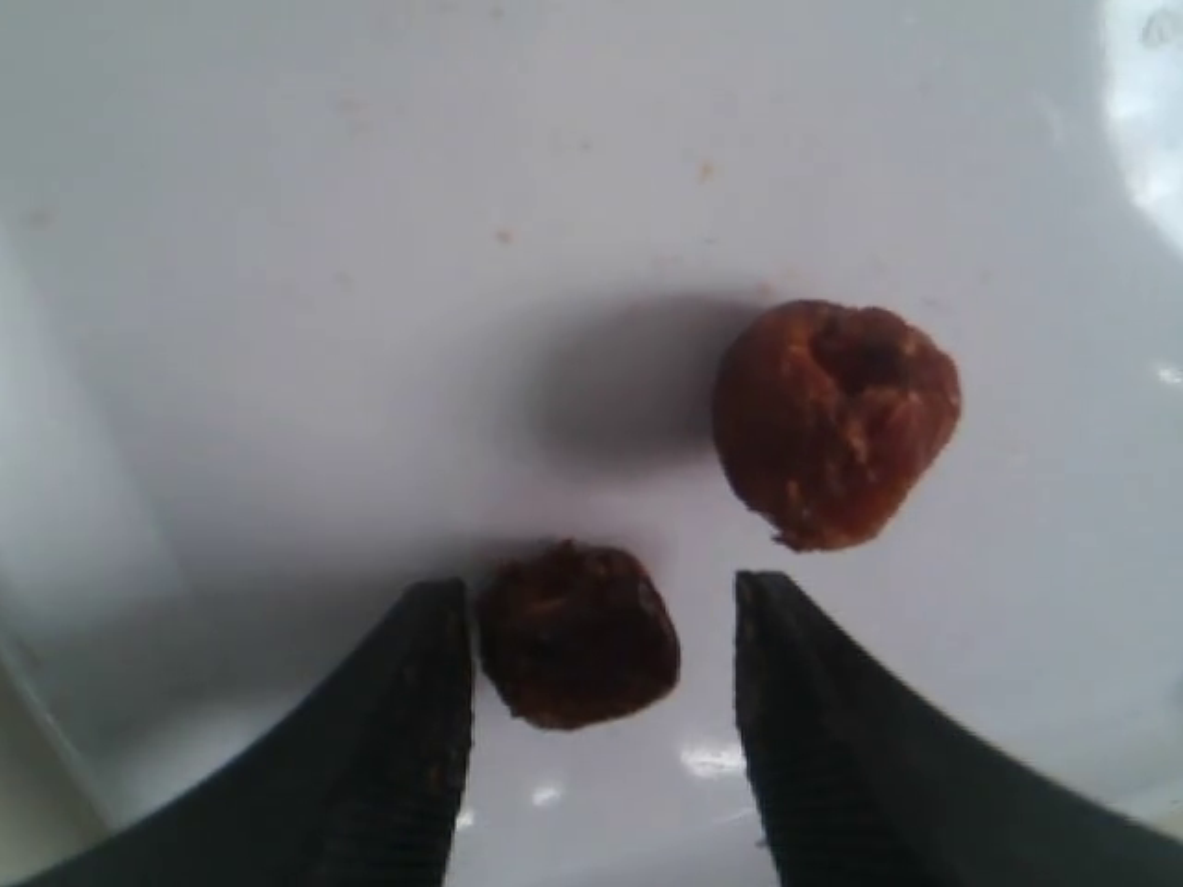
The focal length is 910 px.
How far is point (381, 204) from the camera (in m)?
0.101
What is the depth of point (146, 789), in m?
0.124
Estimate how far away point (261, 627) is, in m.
0.121
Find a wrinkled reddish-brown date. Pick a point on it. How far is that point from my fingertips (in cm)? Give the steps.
Where the fingertips would meet: at (601, 644), depth ≈ 12.0 cm
Wrinkled reddish-brown date: at (836, 396), depth ≈ 9.6 cm
Forward = object depth - fingertip depth = 9.6 - 12.0 = -2.4 cm
Right of the fingertips ≈ 2.5 cm
Down from the fingertips ≈ -3.2 cm
Distance = √(forward² + right² + down²) = √((-2.4)² + 2.5² + (-3.2)²) = 4.7 cm
